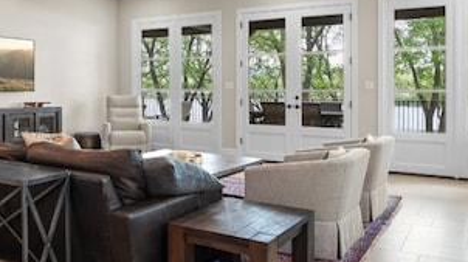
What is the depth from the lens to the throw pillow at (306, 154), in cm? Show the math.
Opposite edges: (284, 156), (328, 153)
True size parallel to the image plane ≈ 32.5 cm
Size in the image = √((328 − 284)² + (156 − 153)²) = 44 px
Focal length ≈ 470 px
Distance from the camera = focal length × true size / size in the image = 470 × 32.5 / 44 = 347.2 cm
